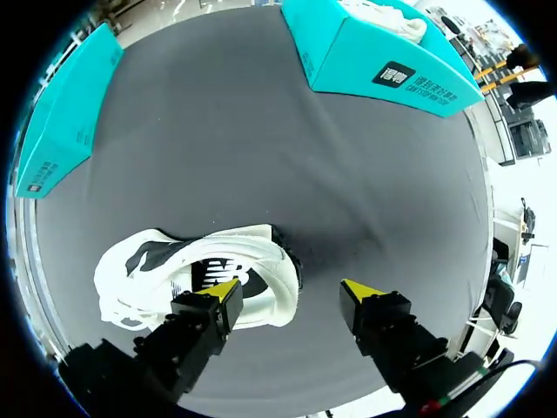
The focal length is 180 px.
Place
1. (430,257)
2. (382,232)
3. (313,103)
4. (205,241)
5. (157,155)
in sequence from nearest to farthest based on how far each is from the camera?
1. (205,241)
2. (157,155)
3. (313,103)
4. (382,232)
5. (430,257)

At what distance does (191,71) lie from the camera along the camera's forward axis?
189 millimetres

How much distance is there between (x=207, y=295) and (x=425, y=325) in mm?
453

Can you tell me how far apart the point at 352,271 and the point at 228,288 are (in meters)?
0.191

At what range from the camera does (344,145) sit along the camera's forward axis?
0.759 ft

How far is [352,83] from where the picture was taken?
0.203 metres

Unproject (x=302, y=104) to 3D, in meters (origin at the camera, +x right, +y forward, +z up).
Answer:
(0.014, 0.220, 0.152)

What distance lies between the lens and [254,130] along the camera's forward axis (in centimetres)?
21.0

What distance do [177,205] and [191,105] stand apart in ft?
0.461

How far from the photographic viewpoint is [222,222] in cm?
20.7

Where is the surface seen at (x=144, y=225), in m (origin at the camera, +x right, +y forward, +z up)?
(-0.198, 0.187, -0.016)

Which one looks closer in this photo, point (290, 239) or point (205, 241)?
point (205, 241)

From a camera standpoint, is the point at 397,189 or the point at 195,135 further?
the point at 397,189

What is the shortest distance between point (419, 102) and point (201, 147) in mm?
380

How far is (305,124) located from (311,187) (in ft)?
0.280

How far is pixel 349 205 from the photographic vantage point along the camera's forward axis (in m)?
0.234

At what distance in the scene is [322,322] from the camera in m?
0.231

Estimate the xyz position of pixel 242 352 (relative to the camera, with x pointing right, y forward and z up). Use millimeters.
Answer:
(-75, 211, -208)

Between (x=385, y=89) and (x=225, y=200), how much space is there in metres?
0.290

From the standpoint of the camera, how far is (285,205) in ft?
0.718

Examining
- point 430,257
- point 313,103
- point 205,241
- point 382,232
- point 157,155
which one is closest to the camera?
point 205,241

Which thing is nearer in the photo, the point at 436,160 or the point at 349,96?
the point at 349,96

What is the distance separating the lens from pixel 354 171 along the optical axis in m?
0.234
